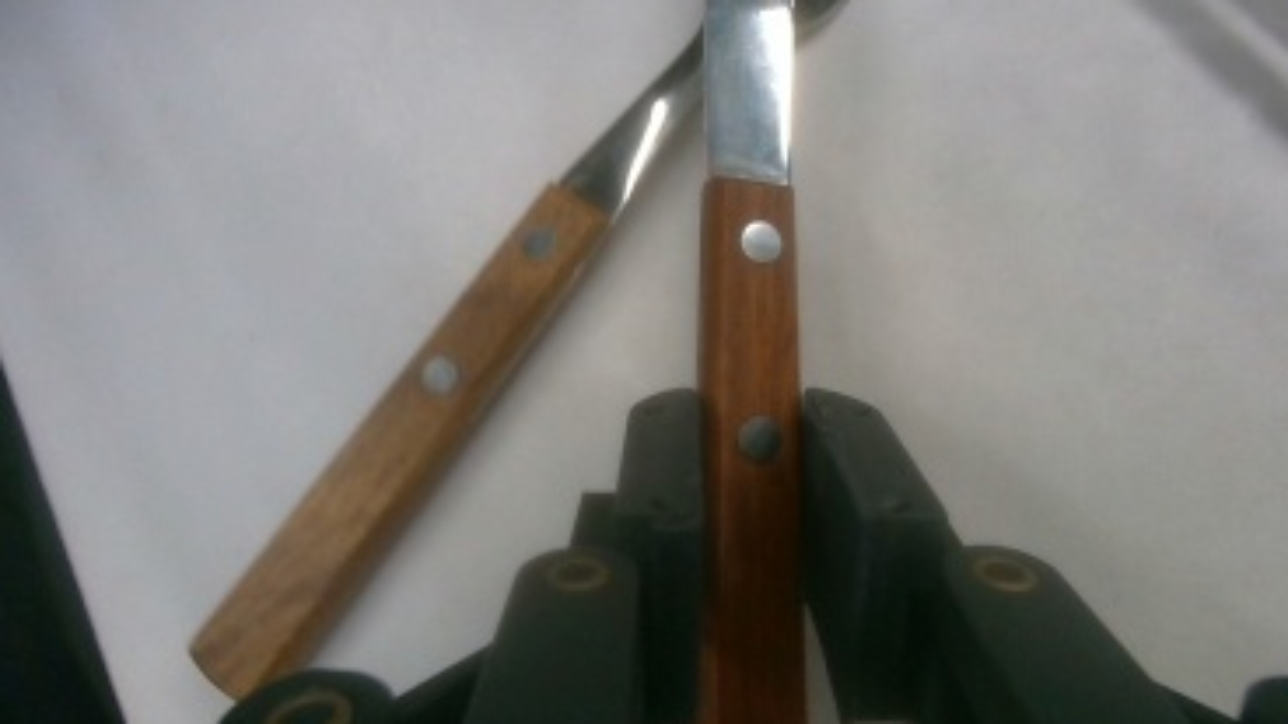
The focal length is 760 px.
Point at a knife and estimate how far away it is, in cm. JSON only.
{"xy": [750, 330], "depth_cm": 9.4}
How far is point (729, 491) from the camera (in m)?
0.089
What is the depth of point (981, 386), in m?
0.122
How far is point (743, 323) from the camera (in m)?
0.094
